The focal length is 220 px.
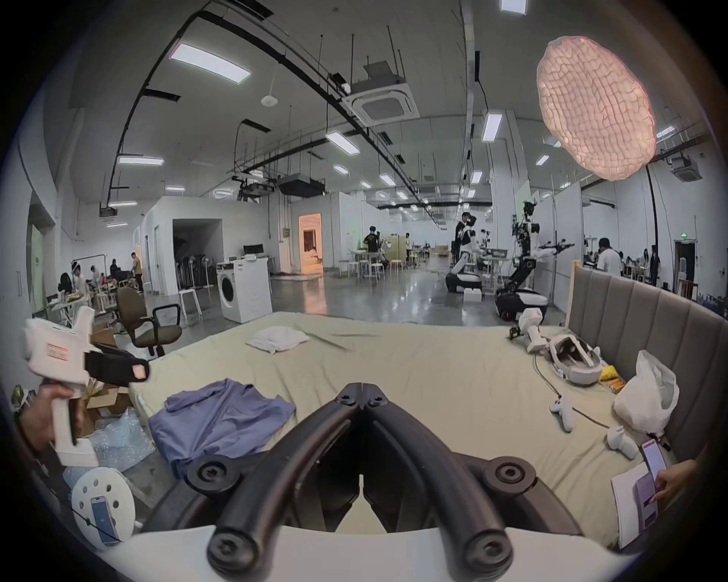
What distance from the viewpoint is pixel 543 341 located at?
0.689 metres

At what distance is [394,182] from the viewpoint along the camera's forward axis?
288.03 inches

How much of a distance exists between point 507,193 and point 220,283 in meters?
6.969

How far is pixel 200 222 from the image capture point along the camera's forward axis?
603.5 centimetres

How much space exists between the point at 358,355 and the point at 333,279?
560.5cm

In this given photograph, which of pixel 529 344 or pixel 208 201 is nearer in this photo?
pixel 529 344

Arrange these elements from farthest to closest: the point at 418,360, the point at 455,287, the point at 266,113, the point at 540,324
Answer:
the point at 266,113
the point at 455,287
the point at 540,324
the point at 418,360

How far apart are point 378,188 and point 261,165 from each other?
14.528 feet

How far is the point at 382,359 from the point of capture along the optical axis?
0.821m

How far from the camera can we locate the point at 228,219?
6.541 metres

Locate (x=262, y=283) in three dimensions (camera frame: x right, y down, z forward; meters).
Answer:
(-1.435, -0.111, 2.844)

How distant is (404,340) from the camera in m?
0.981

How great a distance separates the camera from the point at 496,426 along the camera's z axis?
411 millimetres

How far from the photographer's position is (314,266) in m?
8.259

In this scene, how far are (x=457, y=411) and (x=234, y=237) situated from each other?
833.6 cm

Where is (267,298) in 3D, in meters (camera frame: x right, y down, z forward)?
(-1.405, 0.101, 2.949)

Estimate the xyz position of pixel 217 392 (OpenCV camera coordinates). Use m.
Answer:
(-0.471, 0.326, 0.538)

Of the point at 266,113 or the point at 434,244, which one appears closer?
the point at 266,113

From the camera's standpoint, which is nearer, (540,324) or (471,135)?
(540,324)

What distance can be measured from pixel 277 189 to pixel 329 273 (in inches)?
157.28

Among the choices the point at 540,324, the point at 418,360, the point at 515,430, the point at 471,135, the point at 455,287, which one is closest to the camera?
the point at 515,430

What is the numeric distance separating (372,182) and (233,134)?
5483 millimetres

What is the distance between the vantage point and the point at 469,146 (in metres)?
5.504
